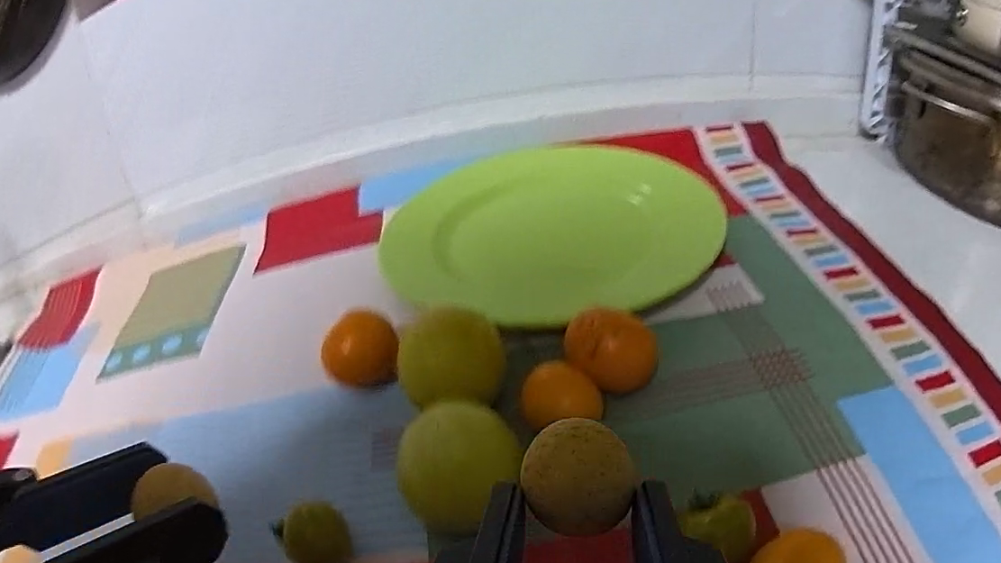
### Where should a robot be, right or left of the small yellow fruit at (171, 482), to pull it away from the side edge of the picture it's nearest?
Right

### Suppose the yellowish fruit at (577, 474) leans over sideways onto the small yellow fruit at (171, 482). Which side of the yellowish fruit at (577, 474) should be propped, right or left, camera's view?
Left

